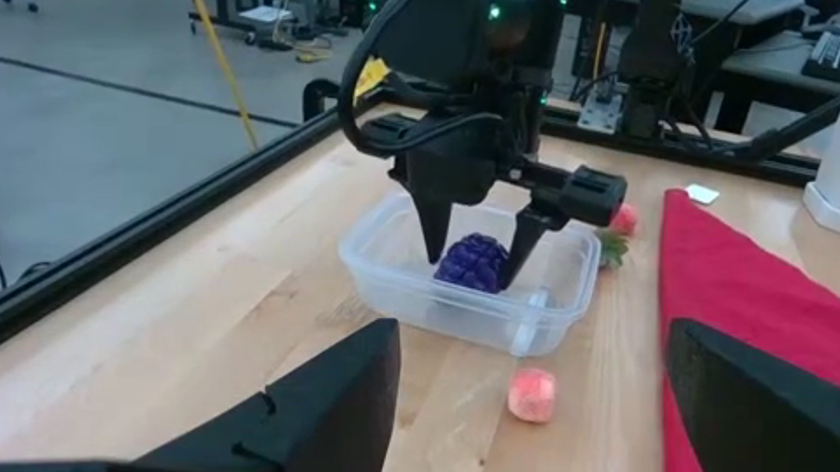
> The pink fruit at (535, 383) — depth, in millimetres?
327
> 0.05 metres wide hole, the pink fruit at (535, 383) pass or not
Yes
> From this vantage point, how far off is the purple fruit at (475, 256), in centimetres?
40.3
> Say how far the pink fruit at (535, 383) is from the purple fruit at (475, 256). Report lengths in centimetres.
11.1
